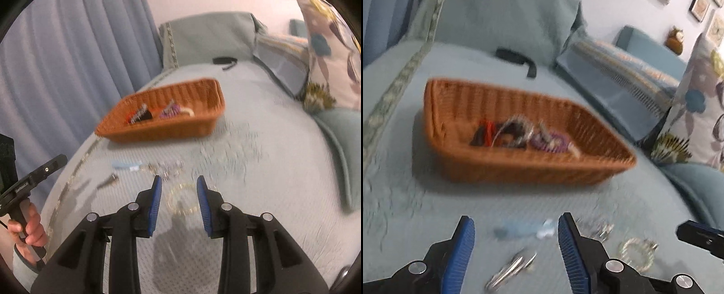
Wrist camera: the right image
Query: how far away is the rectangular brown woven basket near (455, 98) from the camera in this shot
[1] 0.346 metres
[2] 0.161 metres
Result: 1
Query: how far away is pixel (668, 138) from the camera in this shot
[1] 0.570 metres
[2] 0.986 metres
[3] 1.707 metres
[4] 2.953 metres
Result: 1
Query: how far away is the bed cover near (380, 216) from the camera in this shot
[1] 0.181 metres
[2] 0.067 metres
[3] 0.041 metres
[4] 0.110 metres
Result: 1
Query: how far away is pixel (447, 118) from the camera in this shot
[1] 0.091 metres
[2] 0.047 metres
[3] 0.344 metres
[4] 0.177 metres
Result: 3
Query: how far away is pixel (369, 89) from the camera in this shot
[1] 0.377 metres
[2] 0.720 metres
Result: 1
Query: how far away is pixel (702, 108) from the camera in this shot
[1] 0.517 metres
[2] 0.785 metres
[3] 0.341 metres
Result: 1
